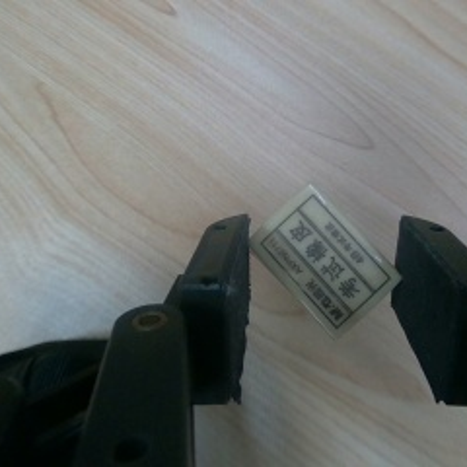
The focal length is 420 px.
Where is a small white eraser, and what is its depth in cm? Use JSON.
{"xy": [308, 246], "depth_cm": 10.5}
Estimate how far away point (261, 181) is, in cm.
16.1
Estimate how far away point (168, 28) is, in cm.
17.2
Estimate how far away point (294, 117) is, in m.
0.16
